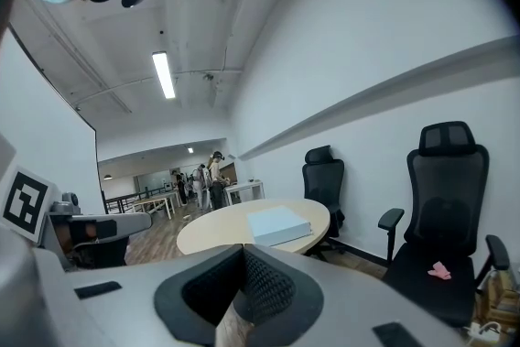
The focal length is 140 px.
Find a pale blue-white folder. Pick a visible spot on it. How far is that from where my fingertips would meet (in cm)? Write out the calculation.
Where the fingertips would meet: pixel (237, 243), depth ≈ 10.7 cm
Pale blue-white folder: pixel (277, 224), depth ≈ 58.4 cm
Ahead = object depth - fingertip depth = 58.4 - 10.7 = 47.7 cm
Right of the fingertips ≈ 14.7 cm
Down from the fingertips ≈ 15.3 cm
Distance = √(ahead² + right² + down²) = √(47.7² + 14.7² + 15.3²) = 52.2 cm
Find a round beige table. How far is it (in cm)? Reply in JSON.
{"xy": [222, 230], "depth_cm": 78.6}
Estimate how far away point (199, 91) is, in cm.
301.5
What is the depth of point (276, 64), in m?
1.43
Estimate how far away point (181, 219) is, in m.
3.70
